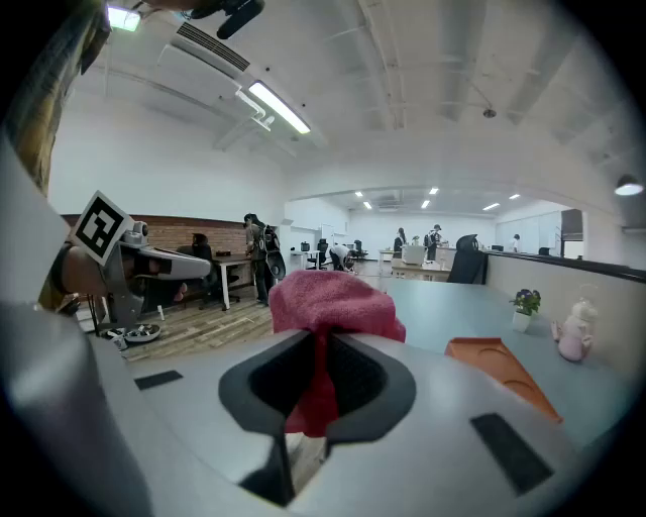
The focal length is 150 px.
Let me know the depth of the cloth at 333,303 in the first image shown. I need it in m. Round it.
~0.1 meters
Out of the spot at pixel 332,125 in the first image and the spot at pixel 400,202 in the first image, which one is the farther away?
the spot at pixel 400,202 in the first image
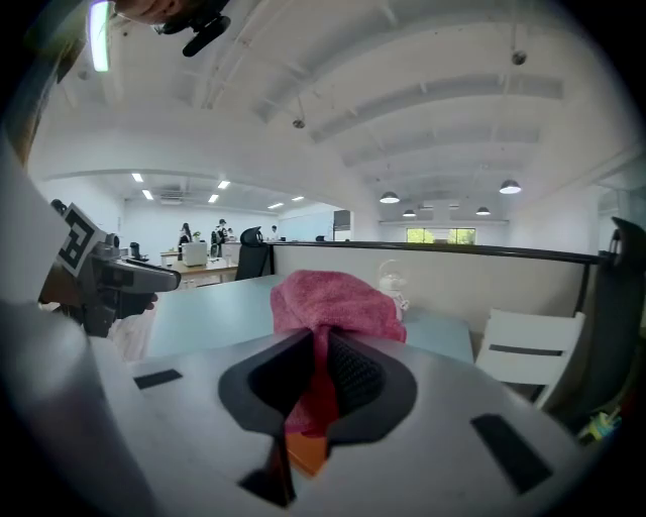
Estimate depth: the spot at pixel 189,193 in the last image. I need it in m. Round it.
~3.9 meters
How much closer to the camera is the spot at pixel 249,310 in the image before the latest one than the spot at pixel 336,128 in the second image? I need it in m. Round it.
0.9 meters
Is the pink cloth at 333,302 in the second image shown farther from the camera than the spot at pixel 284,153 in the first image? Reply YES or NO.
NO
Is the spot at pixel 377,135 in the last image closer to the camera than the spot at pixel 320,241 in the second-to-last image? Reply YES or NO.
YES
